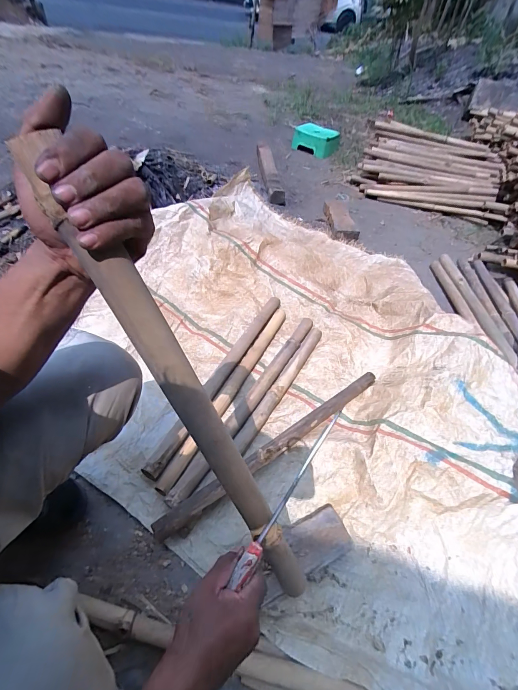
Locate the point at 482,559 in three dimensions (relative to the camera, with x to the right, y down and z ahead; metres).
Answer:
(0.430, 0.413, 0.617)

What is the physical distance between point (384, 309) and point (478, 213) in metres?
0.961

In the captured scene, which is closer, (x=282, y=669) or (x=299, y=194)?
(x=282, y=669)

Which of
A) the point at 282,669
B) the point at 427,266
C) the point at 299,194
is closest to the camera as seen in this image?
the point at 282,669

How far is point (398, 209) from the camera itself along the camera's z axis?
1.597m

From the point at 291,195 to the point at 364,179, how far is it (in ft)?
1.272

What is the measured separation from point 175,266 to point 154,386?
456 mm

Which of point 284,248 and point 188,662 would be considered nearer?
point 188,662

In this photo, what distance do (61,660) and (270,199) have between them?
5.064 feet

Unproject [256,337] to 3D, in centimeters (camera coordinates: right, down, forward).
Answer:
(-0.9, -2.1, 93.3)

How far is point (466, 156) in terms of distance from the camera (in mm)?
1709

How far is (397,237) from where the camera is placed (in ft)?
4.710

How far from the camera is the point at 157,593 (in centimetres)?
56.7

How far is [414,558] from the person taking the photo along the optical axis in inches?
24.33

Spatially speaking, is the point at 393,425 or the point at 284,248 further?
the point at 284,248

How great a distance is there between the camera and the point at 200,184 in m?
1.352

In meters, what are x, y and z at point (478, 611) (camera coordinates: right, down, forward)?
(0.386, 0.469, 0.563)

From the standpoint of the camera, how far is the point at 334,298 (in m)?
1.085

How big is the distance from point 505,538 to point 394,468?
0.756 feet

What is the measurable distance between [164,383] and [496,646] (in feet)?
2.338

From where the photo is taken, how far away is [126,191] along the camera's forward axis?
0.797ft

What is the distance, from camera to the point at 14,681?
7.85 inches

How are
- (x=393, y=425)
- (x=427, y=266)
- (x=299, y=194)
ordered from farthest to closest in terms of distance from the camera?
(x=299, y=194)
(x=427, y=266)
(x=393, y=425)
